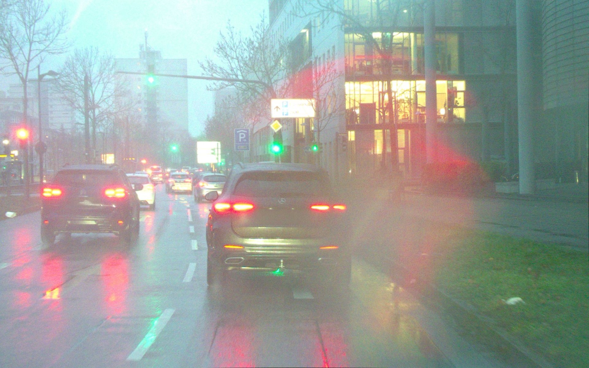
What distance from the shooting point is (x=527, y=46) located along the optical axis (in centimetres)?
4152

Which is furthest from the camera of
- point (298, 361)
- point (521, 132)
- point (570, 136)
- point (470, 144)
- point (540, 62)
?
point (470, 144)

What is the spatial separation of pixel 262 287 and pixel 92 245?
9115mm

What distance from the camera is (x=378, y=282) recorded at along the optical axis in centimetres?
1250

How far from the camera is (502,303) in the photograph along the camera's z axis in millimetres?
10646

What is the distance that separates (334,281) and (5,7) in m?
26.4

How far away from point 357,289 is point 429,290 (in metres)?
1.05

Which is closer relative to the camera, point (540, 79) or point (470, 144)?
point (540, 79)

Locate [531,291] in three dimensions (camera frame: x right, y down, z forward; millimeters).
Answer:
(2601, 1208, 11452)

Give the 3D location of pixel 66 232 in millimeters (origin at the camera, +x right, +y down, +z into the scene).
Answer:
(-4461, 1017, 20737)

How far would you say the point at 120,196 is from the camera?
2095cm

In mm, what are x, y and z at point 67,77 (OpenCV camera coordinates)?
(-10408, -4740, 48651)

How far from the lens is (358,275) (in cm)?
1255

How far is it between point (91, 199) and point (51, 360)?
40.5 ft

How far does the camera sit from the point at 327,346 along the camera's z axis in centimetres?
1242

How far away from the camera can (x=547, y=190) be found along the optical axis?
43.9 metres

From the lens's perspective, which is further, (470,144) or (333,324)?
(470,144)

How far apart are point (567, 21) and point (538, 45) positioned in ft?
6.96

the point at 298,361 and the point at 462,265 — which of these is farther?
the point at 462,265

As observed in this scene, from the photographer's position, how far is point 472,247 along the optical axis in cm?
1672

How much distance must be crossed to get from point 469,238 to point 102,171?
24.0 feet

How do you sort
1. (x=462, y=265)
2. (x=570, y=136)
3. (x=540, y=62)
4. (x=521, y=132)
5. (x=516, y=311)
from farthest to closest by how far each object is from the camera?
1. (x=570, y=136)
2. (x=521, y=132)
3. (x=540, y=62)
4. (x=462, y=265)
5. (x=516, y=311)

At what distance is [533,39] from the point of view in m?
41.6
